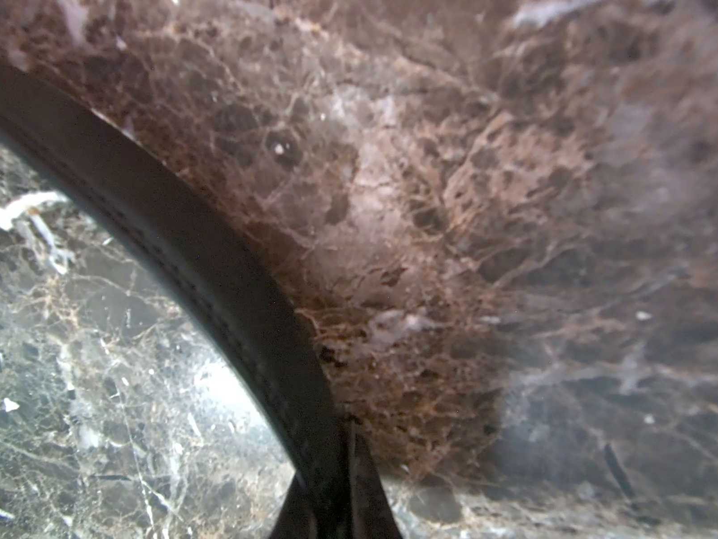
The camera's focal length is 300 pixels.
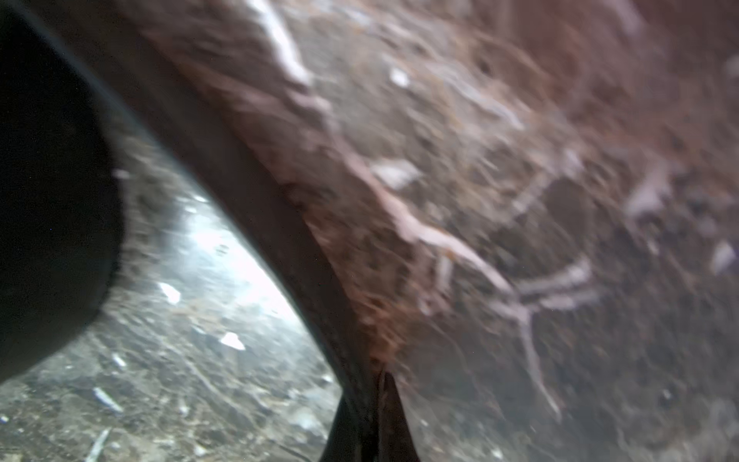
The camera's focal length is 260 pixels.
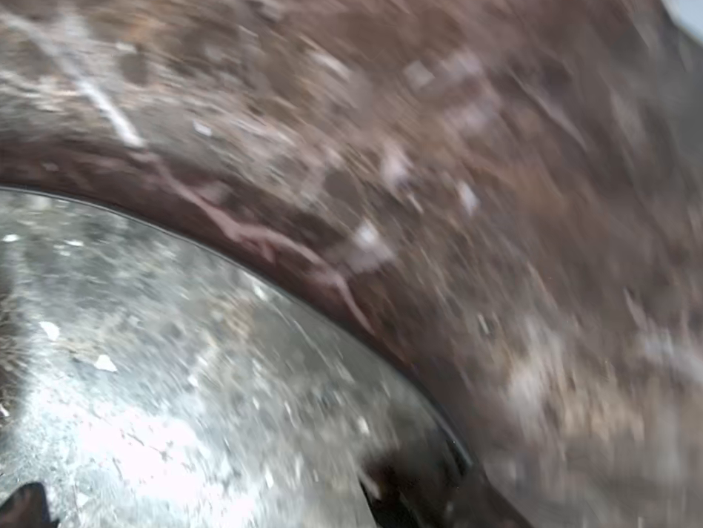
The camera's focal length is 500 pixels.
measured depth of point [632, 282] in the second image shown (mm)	83
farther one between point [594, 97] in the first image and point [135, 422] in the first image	point [135, 422] in the first image
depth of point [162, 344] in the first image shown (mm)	97
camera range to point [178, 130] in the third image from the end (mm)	82
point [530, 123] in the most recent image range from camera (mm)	213
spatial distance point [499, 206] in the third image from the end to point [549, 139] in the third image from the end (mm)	16
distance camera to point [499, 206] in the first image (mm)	76
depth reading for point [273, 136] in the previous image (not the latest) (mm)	80
